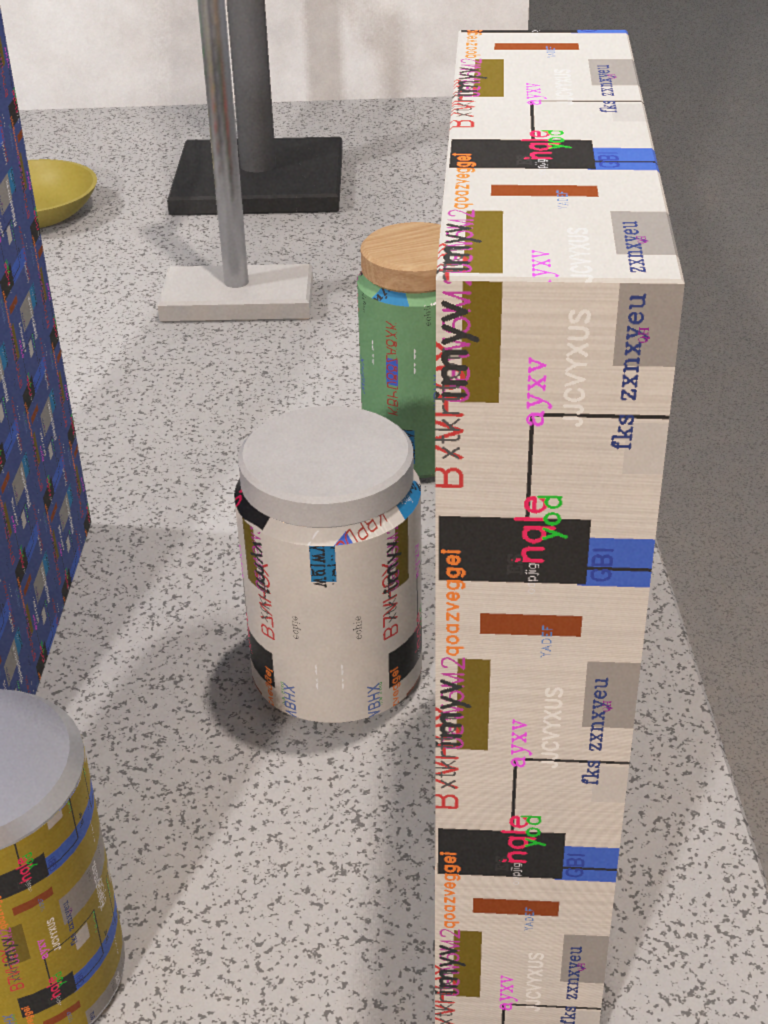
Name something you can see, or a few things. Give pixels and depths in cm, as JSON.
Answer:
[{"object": "jar", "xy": [331, 562], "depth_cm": 54.9}]

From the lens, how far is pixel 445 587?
1.194 feet

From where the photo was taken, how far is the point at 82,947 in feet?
1.524

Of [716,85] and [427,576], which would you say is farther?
[716,85]

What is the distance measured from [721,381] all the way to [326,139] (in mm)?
1366

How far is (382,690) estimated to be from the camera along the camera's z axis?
59.7cm

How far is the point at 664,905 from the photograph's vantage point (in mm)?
525

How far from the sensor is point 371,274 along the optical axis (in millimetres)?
697

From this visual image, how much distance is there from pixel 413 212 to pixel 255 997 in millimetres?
680

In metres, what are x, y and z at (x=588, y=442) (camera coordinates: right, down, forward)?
(0.049, -0.017, 0.335)

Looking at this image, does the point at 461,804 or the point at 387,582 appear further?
the point at 387,582

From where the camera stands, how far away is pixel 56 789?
43.2 centimetres

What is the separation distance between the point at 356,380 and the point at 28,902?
467 mm

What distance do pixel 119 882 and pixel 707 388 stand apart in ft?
6.341

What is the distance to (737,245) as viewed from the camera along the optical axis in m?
2.772

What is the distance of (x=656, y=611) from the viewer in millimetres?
664

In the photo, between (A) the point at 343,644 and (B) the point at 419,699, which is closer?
(A) the point at 343,644

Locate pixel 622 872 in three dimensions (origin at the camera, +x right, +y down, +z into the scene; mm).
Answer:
(92, 139, 538)
